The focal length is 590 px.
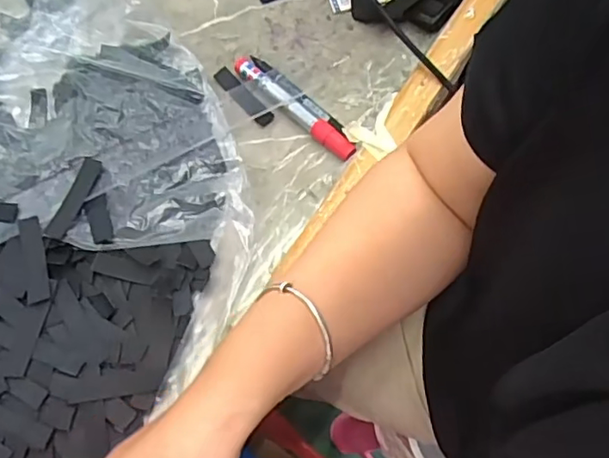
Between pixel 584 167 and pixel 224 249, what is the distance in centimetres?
28.0

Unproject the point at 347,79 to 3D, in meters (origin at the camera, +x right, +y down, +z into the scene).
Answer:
(0.038, -0.133, 0.522)

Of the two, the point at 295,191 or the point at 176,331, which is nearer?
the point at 176,331

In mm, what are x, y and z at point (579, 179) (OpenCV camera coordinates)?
(114, -20, 243)

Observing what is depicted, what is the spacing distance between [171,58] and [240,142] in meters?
0.10

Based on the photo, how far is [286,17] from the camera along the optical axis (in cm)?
55.1

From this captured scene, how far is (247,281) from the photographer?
1.490 feet

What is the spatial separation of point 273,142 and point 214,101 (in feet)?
0.20

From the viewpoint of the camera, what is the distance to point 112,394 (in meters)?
0.41

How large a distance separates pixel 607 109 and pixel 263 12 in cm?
39.8

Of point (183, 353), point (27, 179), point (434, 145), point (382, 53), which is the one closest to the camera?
point (434, 145)

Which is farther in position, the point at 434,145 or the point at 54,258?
the point at 54,258

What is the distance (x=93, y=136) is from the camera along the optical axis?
49.2cm

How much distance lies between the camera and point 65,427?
0.40 m

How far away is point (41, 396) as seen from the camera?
40.5 cm

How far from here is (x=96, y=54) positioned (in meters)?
0.53

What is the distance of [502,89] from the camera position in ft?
0.91

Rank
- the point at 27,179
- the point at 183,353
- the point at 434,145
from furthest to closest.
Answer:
1. the point at 27,179
2. the point at 183,353
3. the point at 434,145

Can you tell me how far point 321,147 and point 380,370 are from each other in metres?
0.20

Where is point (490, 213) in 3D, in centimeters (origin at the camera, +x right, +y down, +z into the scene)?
(10.3, -0.9, 32.6)

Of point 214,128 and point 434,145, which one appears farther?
point 214,128

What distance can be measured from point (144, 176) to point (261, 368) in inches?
8.61

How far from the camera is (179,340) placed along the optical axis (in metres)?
0.43
